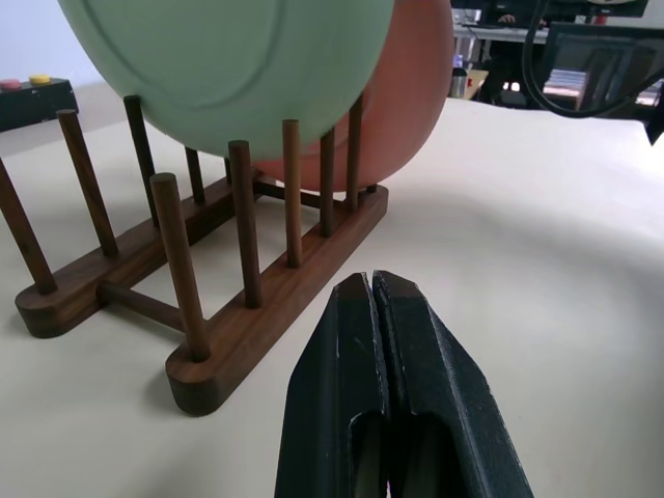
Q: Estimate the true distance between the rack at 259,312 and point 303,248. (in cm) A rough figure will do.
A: about 6 cm
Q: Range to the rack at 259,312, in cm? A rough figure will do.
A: about 20 cm
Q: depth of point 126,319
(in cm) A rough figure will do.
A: about 21 cm
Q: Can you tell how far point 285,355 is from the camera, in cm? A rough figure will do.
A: about 20 cm
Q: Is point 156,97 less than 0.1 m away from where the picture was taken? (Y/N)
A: N
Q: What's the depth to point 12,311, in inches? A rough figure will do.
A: about 9 in
